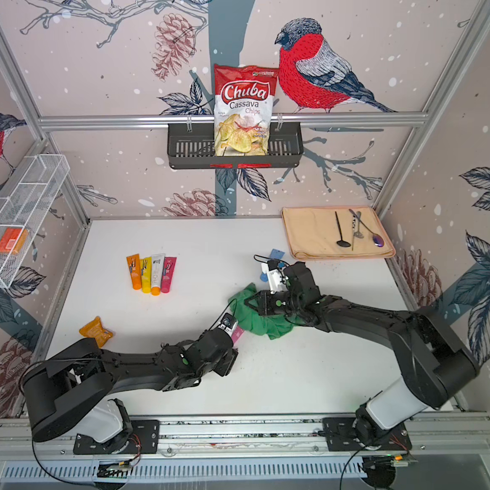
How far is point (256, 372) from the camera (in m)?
0.85
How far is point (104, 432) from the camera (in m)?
0.60
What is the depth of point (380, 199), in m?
1.20
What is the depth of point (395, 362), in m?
0.50
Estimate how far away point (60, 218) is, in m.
1.12
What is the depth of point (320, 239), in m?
1.16
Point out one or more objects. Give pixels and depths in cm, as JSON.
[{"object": "black ladle", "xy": [341, 243], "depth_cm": 115.1}, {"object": "beige cloth mat", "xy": [314, 232], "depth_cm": 117.8}, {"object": "purple spoon", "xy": [378, 241], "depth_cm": 113.9}, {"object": "orange toothpaste tube", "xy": [134, 261], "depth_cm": 108.7}, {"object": "white wire shelf basket", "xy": [38, 179], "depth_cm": 91.2}]
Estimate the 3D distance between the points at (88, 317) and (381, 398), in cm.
81.2
